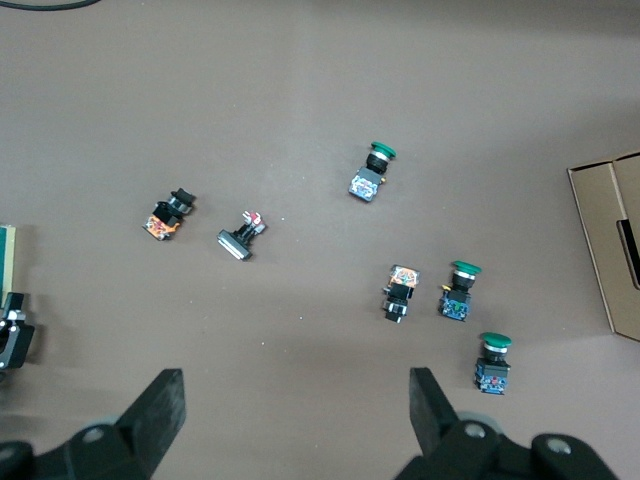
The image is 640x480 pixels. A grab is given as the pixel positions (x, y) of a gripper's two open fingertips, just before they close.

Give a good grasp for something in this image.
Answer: [[354, 164], [389, 182]]

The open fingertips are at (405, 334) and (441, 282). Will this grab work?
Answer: No

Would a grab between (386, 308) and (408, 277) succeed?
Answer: No

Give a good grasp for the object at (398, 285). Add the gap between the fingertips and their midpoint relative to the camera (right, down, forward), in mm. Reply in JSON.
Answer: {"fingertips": [[378, 287], [416, 298]], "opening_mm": 54, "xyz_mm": [106, 72, 548]}

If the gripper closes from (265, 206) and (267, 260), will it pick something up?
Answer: No

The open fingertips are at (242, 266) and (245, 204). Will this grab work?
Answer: Yes

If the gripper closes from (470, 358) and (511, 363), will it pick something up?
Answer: Yes

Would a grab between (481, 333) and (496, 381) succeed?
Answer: No

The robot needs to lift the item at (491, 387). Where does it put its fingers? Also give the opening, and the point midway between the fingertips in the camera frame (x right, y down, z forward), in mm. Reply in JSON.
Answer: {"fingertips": [[467, 362], [512, 359]], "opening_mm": 63, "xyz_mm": [237, 169, 543]}

